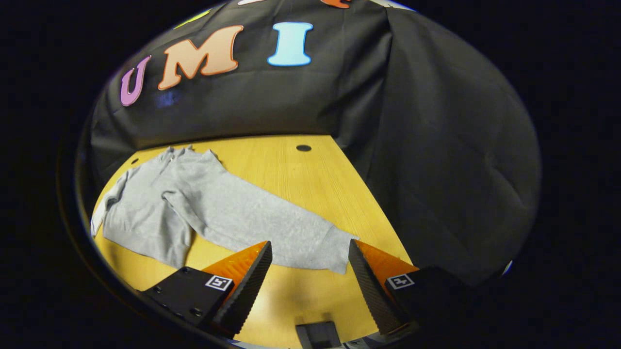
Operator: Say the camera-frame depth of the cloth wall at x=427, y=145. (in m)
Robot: 0.494 m.
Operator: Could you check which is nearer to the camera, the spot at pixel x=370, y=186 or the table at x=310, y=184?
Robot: The table at x=310, y=184.
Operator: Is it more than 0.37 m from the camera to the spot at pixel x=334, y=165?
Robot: Yes.
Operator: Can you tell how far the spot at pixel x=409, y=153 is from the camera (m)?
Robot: 0.592 m.
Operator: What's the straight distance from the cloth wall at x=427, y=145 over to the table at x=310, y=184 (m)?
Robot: 0.516 m.
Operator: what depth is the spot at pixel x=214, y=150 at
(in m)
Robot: 0.503 m.
